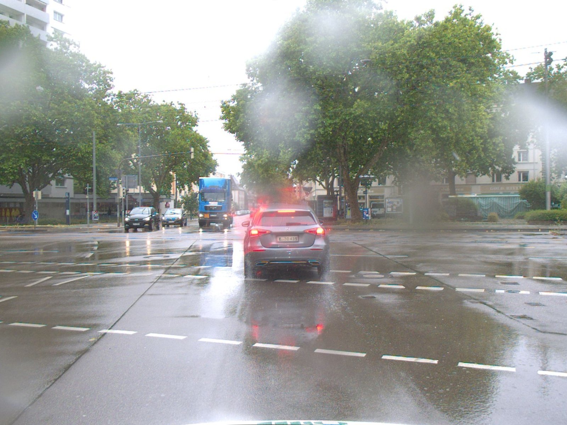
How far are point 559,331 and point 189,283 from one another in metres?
6.68

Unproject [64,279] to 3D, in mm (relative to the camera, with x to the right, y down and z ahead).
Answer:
(-4702, 1375, 12207)

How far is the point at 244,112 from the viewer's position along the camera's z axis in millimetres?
45461

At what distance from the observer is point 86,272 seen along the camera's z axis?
13.2 metres

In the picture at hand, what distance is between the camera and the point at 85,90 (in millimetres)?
63991

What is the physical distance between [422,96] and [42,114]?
40.6 m

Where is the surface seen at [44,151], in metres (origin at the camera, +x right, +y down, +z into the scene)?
(-25.62, -6.20, 60.88)

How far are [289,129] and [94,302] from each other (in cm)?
3417

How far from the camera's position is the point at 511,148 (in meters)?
77.7

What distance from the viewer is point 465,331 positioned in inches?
269

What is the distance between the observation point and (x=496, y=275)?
37.4 feet

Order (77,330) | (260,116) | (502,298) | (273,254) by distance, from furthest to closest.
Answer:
(260,116) > (273,254) > (502,298) > (77,330)

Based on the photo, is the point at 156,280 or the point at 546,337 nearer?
the point at 546,337

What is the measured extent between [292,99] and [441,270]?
102 feet

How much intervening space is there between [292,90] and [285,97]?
99cm

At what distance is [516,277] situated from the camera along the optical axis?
36.0ft

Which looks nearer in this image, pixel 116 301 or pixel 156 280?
pixel 116 301

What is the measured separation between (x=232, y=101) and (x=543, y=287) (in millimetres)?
40080

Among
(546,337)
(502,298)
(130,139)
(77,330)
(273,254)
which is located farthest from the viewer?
(130,139)

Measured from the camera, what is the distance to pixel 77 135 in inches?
2438

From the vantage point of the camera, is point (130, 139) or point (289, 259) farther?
point (130, 139)

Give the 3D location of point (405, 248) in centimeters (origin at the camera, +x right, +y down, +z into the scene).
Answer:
(376, 107, 1777)

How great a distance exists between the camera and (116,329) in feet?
22.9
